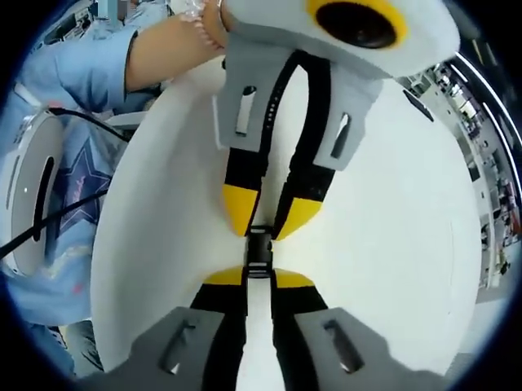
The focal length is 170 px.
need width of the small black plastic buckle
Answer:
0.019 meters.
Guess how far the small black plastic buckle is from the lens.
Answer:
0.126 meters.
